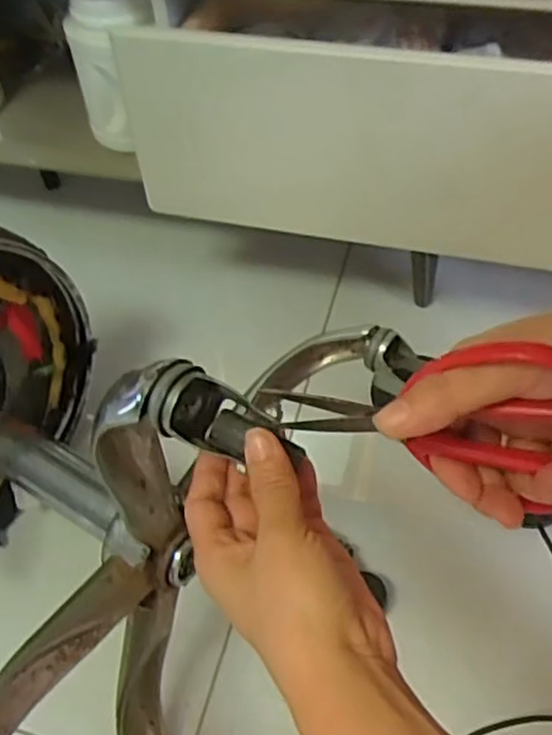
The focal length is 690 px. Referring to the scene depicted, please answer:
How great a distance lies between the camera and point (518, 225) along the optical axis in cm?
68.9

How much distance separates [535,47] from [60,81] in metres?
0.579

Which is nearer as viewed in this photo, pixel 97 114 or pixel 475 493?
pixel 475 493

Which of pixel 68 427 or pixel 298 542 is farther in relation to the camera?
pixel 68 427

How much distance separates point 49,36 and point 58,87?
0.167 metres

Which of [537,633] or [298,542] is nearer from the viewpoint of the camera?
[298,542]

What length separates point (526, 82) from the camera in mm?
569

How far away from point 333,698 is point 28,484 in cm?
40.6

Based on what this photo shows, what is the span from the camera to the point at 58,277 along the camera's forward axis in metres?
0.682

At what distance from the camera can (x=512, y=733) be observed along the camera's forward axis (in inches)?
23.13

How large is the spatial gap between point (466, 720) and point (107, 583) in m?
0.368

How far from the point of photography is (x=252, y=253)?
994mm

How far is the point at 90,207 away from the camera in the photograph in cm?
109.8

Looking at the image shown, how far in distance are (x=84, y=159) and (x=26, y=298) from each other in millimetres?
275

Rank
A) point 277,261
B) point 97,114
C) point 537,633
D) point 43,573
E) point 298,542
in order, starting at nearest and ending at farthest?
point 298,542
point 537,633
point 43,573
point 97,114
point 277,261

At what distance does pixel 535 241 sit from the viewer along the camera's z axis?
0.696m

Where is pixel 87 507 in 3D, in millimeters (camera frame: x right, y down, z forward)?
(-150, 111, 550)

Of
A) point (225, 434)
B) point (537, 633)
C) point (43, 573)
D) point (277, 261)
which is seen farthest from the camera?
point (277, 261)

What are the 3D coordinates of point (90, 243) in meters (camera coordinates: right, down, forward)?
(-0.275, -0.183, 1.021)

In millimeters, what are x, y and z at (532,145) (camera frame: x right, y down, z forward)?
(231, -199, 622)

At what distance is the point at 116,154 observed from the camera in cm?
84.4

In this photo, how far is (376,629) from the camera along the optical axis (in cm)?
28.2

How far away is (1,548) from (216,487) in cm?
47.4
